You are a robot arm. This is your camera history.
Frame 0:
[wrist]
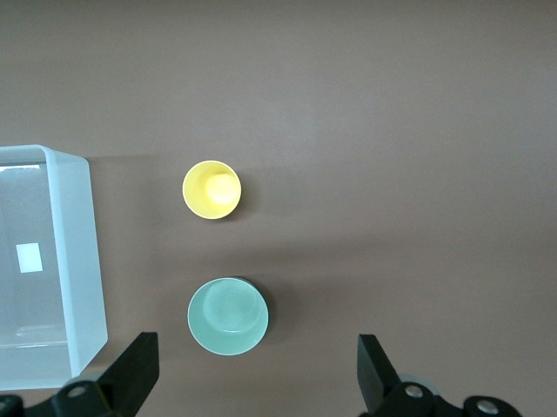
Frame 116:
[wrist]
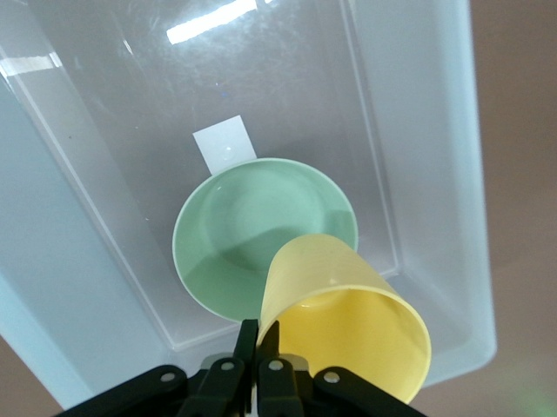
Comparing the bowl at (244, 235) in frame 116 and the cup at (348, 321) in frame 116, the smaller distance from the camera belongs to the cup.
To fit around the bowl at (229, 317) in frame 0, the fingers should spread 4.9 inches.
